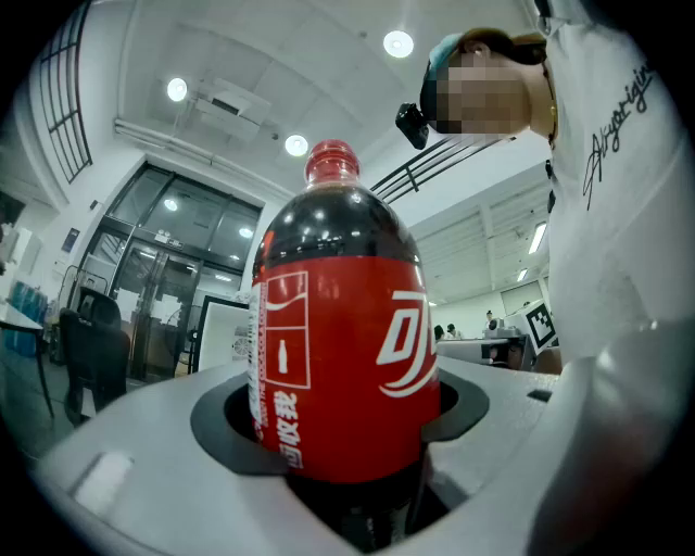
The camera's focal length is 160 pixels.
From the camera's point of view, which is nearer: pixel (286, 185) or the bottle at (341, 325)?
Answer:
Comparing how far pixel (286, 185) and the bottle at (341, 325) are from the camera, the nearer is the bottle at (341, 325).
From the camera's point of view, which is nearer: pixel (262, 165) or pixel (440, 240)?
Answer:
Comparing how far pixel (262, 165) and pixel (440, 240) are from the camera, the nearer is pixel (440, 240).
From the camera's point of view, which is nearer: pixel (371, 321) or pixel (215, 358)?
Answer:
Comparing how far pixel (371, 321) and pixel (215, 358) are from the camera, the nearer is pixel (371, 321).
